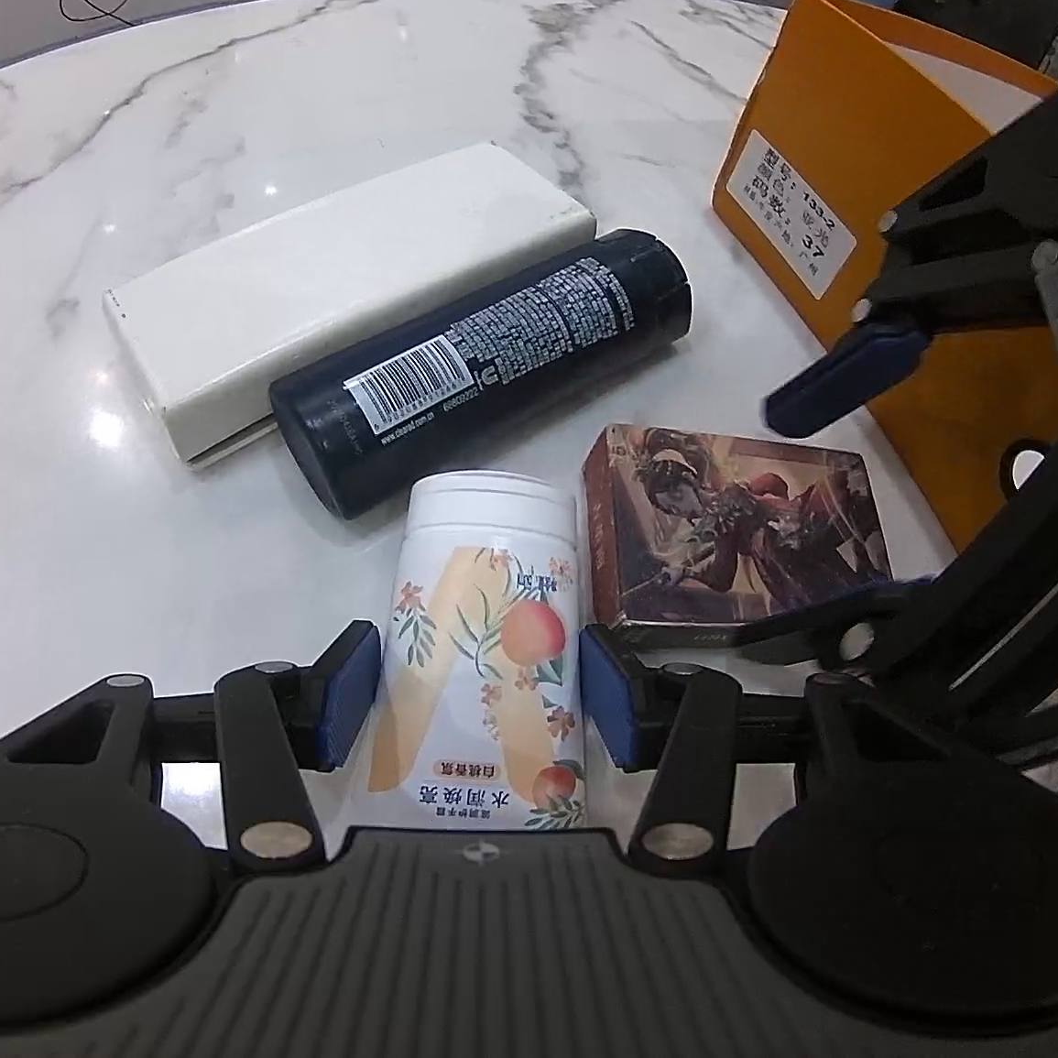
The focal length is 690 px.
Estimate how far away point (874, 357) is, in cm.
15.0
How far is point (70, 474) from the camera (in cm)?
18.2
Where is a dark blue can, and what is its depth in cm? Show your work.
Location: (485, 366)
Edge pixels: (457, 301), (516, 419)
Apparent size = sqrt((516 - 457)**2 + (419 - 301)**2) = 132 px
Actual size ~ 3.7 cm
Depth = focal length * actual size / apparent size = 690 * 3.7 / 132 = 19.3 cm
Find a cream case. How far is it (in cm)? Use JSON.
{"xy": [340, 270], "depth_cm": 19.3}
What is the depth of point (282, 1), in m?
0.36
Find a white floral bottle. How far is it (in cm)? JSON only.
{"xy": [485, 647], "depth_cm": 13.6}
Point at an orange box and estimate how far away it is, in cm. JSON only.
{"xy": [870, 170], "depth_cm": 19.6}
